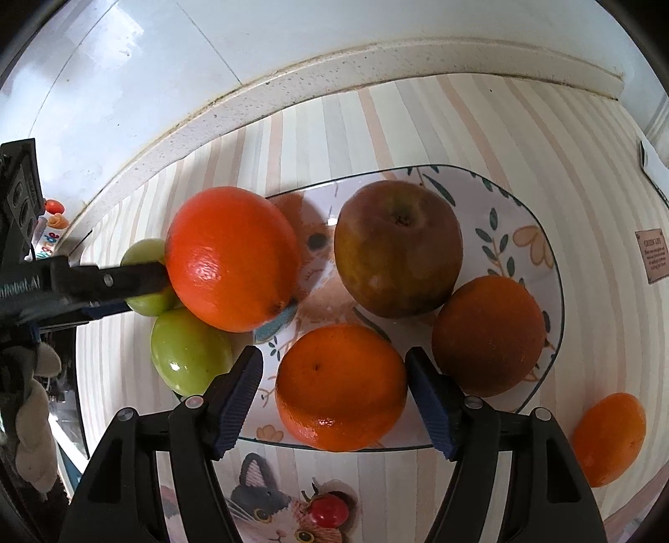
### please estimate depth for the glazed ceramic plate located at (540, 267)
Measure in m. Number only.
0.110

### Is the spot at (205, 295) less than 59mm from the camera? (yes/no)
no

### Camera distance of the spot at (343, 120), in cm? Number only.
20.2

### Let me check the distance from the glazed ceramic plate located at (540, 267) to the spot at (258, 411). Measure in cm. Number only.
19.0

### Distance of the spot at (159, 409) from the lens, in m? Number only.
0.191

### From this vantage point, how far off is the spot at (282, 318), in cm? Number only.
16.5

